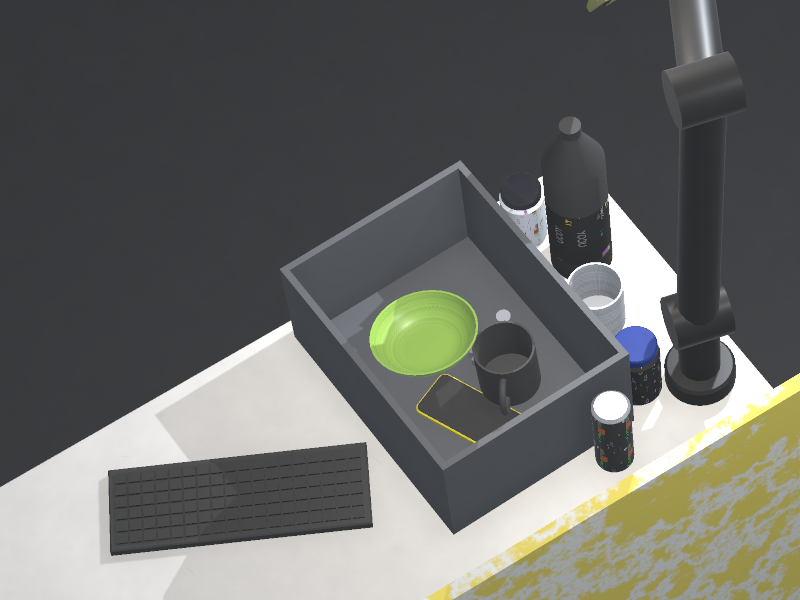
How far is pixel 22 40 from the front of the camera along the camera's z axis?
631.8 centimetres

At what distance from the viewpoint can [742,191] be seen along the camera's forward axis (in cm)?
598.1

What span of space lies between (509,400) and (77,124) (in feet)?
5.61

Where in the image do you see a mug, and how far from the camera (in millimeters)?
(506, 364), 4776 millimeters

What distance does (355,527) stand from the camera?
467.2cm

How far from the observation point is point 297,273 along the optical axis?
15.532 ft

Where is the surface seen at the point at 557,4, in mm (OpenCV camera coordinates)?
(285, -535, 6246)

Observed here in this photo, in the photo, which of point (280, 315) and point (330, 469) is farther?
point (280, 315)

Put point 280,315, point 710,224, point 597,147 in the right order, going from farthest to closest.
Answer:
point 280,315, point 597,147, point 710,224

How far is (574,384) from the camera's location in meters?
4.57

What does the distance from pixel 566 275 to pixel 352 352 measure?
15.43 inches

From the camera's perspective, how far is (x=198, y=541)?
15.340 ft

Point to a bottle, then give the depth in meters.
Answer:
[576, 199], 4.700 meters

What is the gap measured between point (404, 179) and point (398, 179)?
1.1cm

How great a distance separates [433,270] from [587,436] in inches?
14.69

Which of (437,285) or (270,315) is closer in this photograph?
(437,285)

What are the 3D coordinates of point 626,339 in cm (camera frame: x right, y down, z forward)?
(30.7, 5.3, 467.3)

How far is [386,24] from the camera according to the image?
6.26 metres

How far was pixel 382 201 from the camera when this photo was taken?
6.04 m
